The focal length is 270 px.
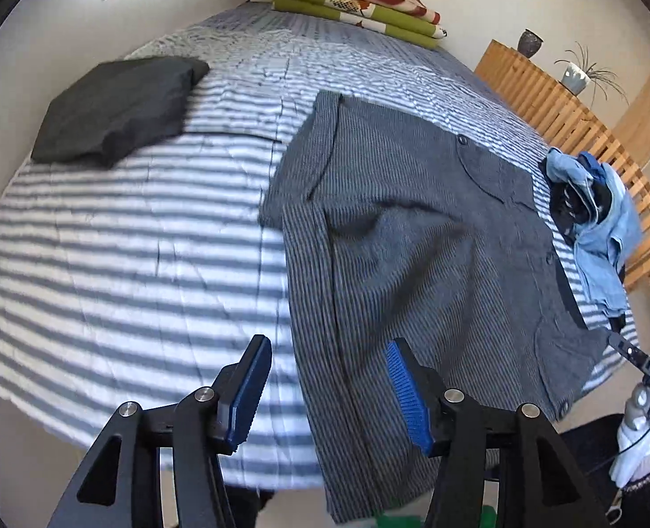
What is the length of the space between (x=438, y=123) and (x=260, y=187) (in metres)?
0.397

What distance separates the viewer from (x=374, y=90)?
0.455 m

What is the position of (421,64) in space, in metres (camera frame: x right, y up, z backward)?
(0.347, 0.732, -0.757)

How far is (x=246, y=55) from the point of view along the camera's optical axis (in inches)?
17.59

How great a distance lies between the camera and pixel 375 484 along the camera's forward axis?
5.77 inches

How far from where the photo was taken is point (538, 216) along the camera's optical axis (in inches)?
14.25

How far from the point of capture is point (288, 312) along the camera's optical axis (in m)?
0.211

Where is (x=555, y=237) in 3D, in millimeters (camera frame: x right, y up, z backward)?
(431, 52, -377)

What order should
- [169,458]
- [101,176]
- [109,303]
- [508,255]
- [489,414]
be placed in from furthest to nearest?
[508,255] > [101,176] > [109,303] > [169,458] > [489,414]

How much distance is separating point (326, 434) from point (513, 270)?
0.942 feet

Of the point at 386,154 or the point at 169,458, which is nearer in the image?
the point at 169,458

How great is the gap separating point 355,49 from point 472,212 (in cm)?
64.9

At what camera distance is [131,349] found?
16.7 centimetres

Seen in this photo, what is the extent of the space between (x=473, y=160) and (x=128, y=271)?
479 millimetres

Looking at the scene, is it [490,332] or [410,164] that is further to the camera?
[410,164]

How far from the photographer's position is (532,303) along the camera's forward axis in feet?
0.878

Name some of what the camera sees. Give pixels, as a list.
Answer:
- folded black garment (120,104)
- wooden slatted rail (572,130)

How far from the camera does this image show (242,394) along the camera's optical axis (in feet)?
0.252
